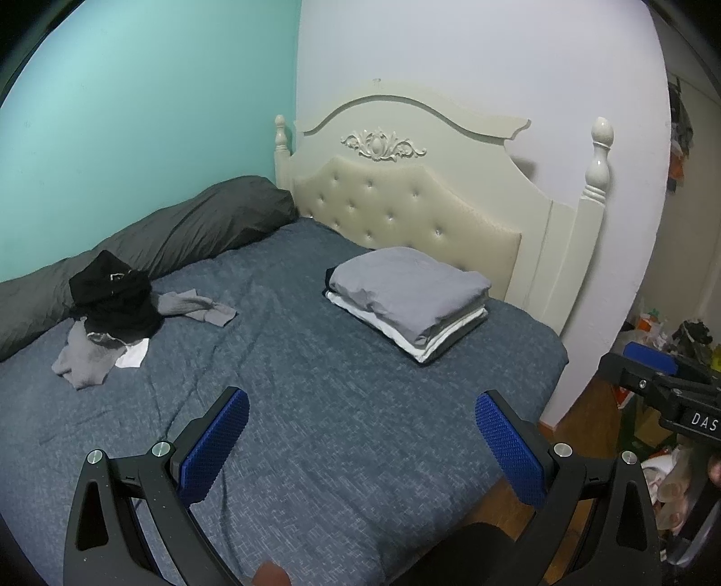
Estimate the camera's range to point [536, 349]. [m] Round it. 0.55 meters
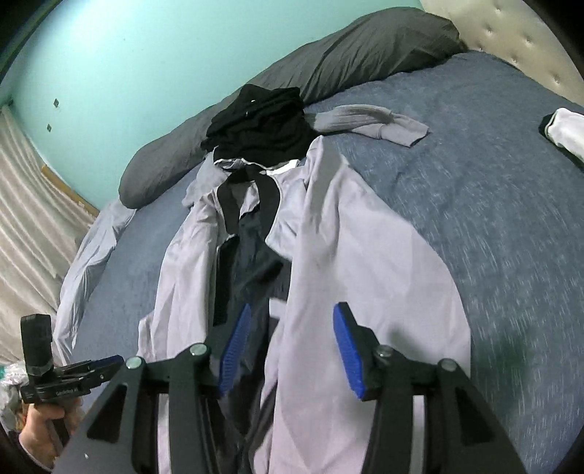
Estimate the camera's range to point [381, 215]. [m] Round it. 0.20 meters
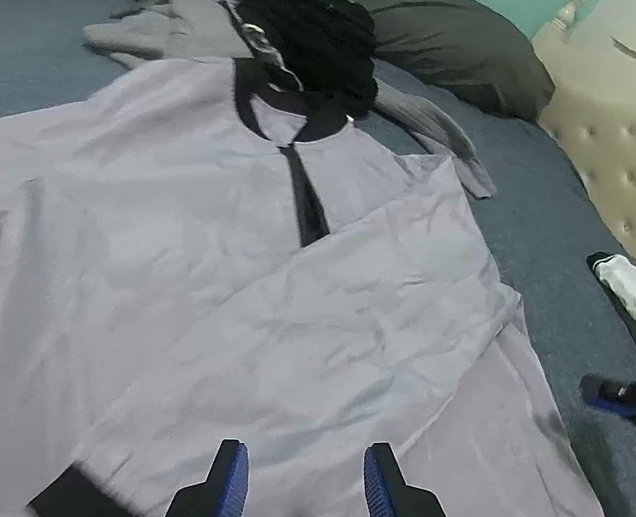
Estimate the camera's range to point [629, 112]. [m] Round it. 0.86 meters
